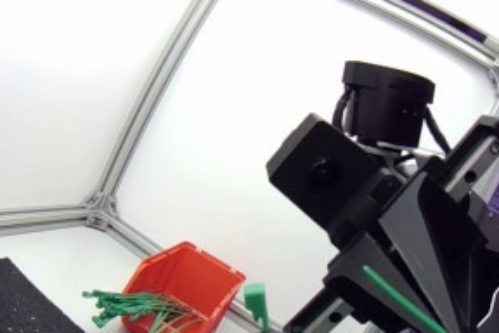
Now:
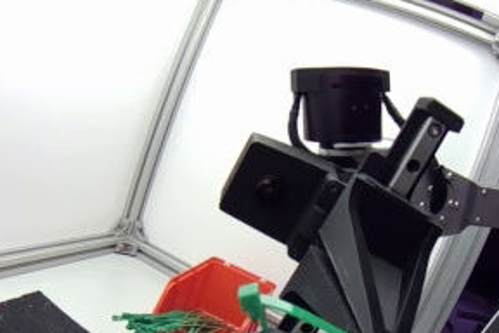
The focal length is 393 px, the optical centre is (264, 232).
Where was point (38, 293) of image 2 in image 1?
[6, 261]
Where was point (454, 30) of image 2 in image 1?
[455, 49]
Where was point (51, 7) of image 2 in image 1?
out of view
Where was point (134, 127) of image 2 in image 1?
[120, 100]
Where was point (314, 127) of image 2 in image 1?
moved
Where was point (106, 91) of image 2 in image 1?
[99, 59]
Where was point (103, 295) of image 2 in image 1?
[71, 269]
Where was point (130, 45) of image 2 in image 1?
[130, 17]
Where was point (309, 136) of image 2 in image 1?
moved
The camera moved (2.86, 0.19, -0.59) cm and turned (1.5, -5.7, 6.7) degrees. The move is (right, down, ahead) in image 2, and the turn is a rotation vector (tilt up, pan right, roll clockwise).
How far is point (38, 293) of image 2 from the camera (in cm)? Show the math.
Match in image 1: (6, 261)
Lens distortion: too large to triangulate
Depth ~ 59.6 cm
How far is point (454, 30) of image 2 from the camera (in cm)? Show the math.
Match in image 1: (455, 49)
Lens distortion: too large to triangulate
Depth ~ 67.0 cm
